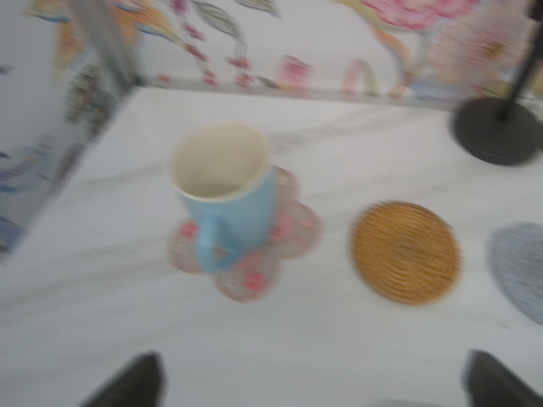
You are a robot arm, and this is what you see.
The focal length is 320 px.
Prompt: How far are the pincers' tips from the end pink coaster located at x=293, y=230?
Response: It measures 24.9 centimetres.

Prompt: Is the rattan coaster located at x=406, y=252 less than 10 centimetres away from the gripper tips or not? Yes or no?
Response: No

